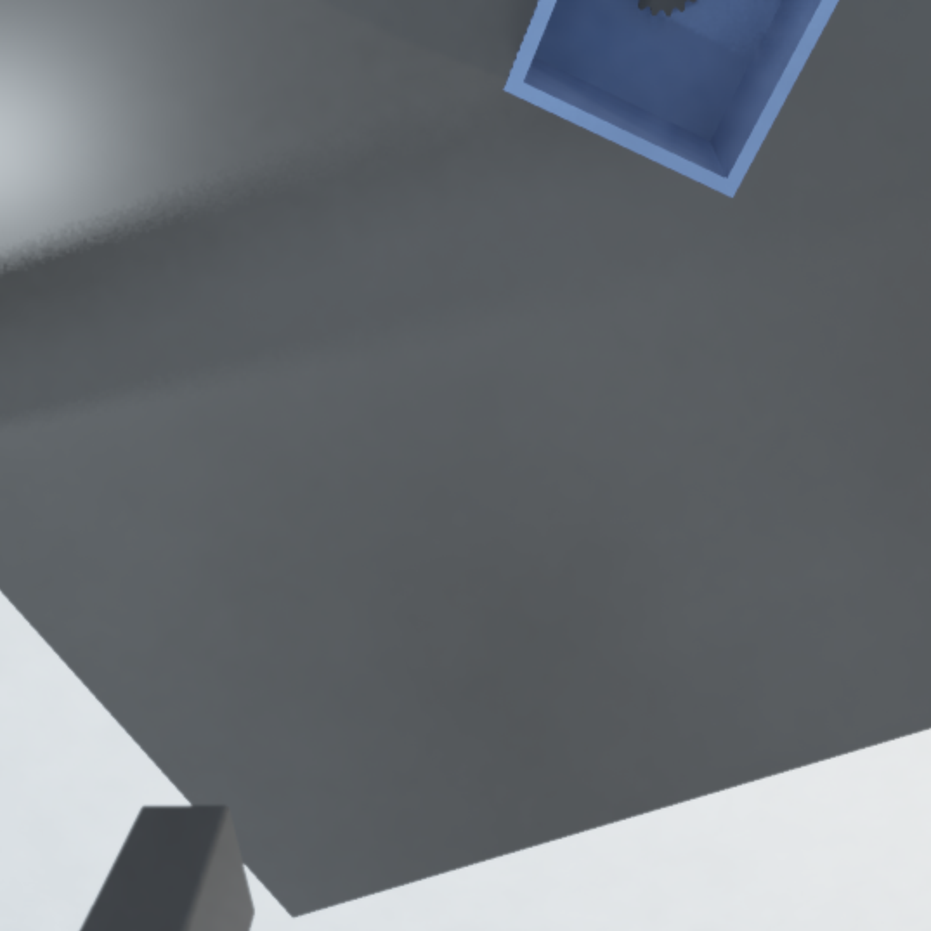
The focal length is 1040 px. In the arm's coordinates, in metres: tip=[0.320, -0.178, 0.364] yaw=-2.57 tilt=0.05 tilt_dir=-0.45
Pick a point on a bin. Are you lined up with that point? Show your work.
Bin: pixel (671, 75)
Spot straight below the gripper: (602, 143)
Error right in the picture ≈ 0.027 m
Error up in the picture ≈ 0.028 m
Picture right, in the arm's axes = (cos(yaw), sin(yaw)) = (cos(-2.57), sin(-2.57)) = (-0.841, -0.541)
Picture up, in the arm's axes = (-sin(yaw), cos(yaw)) = (0.541, -0.841)
Move = error right · picture right + error up · picture up = 0.027 · (-0.841, -0.541) + 0.028 · (0.541, -0.841) = (-0.008, -0.038) m
Goal = tip + move = (0.320, -0.178) + (-0.008, -0.038) = (0.312, -0.216) m
Length of the move = √((-0.008)² + (-0.038)²) = 0.039 m
Lined up (within 0.02 m)? 0.039 ≥ 0.02, so no
